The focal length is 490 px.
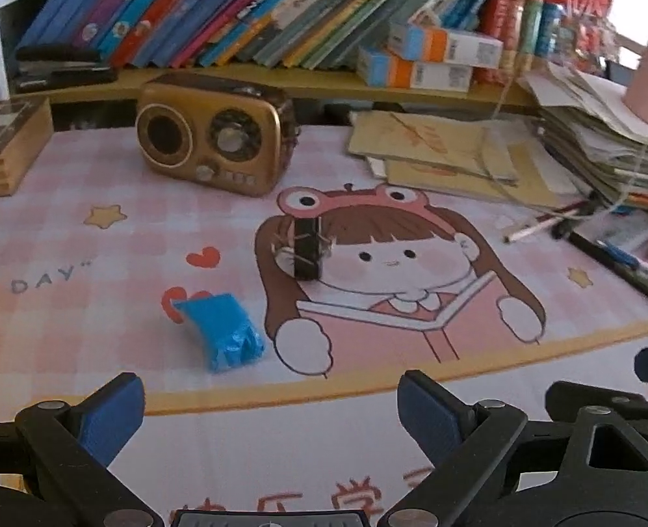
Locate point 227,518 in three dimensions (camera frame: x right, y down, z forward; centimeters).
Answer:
(-1.3, 3.5, 6.0)

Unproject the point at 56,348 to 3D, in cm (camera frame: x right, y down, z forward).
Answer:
(-15.8, 5.1, 25.5)

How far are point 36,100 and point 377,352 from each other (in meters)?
0.44

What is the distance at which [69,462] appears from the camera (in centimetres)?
6.9

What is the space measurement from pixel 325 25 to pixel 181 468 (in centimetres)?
53.2

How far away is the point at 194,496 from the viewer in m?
0.20

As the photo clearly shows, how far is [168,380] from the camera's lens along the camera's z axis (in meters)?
0.25

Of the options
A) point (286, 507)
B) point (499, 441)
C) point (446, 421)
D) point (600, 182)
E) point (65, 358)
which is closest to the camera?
point (499, 441)

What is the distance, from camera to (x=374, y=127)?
1.761ft

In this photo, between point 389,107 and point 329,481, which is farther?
point 389,107

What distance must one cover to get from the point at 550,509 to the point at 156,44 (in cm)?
60.6

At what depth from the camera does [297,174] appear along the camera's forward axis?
448 mm

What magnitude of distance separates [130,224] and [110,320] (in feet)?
0.34

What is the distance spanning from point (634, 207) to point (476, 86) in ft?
0.87

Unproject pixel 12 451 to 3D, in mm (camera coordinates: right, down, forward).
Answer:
(-59, 37, 75)

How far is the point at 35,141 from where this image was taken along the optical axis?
16.61 inches

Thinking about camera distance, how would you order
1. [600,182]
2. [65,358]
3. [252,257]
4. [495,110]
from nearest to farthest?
1. [65,358]
2. [252,257]
3. [600,182]
4. [495,110]

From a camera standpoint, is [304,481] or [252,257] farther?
[252,257]

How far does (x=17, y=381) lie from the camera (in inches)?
9.11

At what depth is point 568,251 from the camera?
1.333 ft

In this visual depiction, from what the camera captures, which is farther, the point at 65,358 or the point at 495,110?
the point at 495,110

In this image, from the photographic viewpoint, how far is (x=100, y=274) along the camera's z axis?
310mm

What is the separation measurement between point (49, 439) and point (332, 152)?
44.6 centimetres
